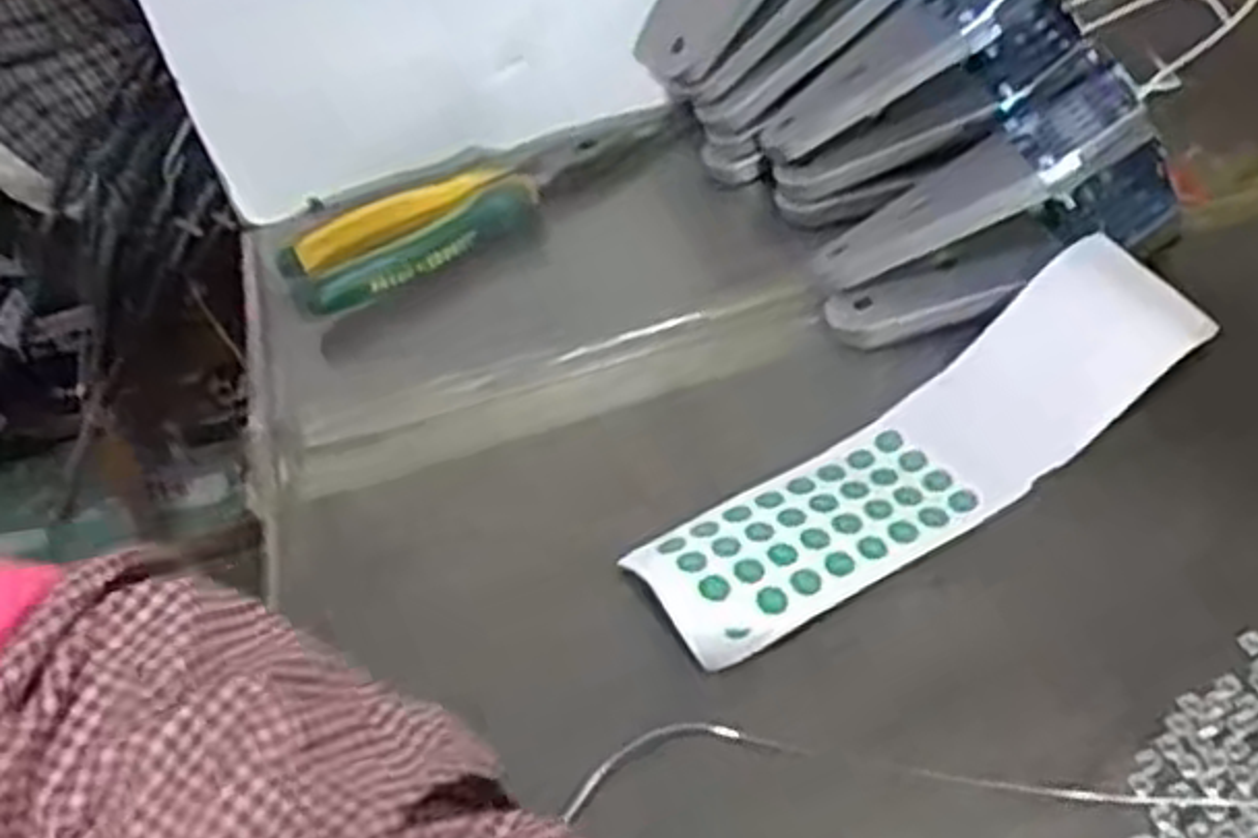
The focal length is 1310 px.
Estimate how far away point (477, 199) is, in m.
0.587
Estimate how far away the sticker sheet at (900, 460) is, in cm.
44.4
